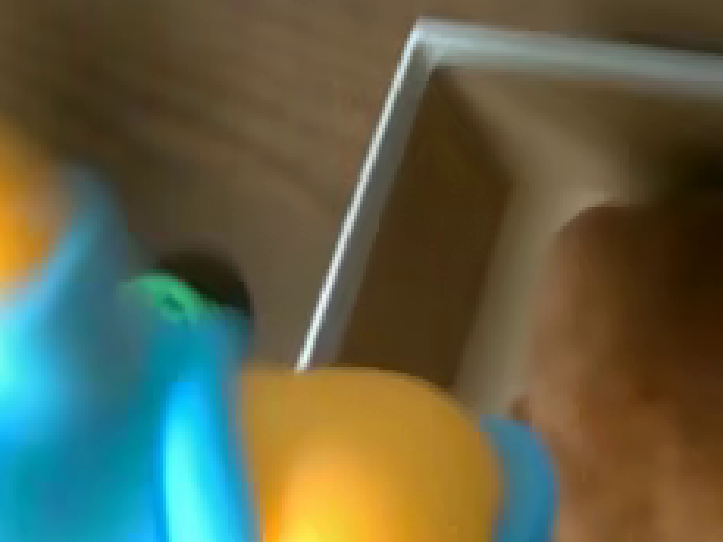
**Question:** What is the distance between the camera and the surface at (602, 292)?
**Answer:** 23.2 cm

**Question:** Depth comparison between the surface at (233, 155) and the surface at (417, 421): which is farther?
**Answer:** the surface at (233, 155)

**Question:** For this image, is the camera closer to the surface at (311, 104) or not, when compared with the surface at (1, 433)? Write 1 for yes and 0 for no.
**Answer:** 0

**Question:** Is the surface at (577, 484) or the surface at (289, 114) the nearer one?
**Answer:** the surface at (577, 484)

**Question:** Straight-line distance, the surface at (417, 421) to the surface at (289, 114)?
**Answer:** 28.9 cm

